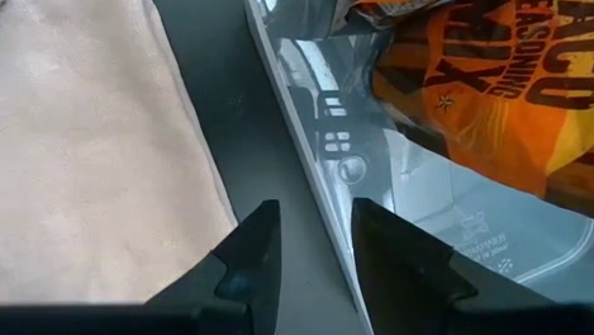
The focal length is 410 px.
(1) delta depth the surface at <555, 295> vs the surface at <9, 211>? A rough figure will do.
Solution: 6 cm
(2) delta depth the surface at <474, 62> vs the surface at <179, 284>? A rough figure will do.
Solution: 5 cm
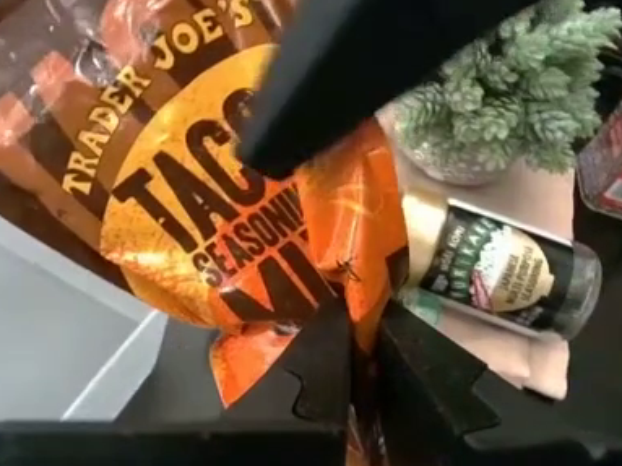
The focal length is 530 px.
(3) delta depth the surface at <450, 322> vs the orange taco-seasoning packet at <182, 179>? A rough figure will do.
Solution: 20 cm
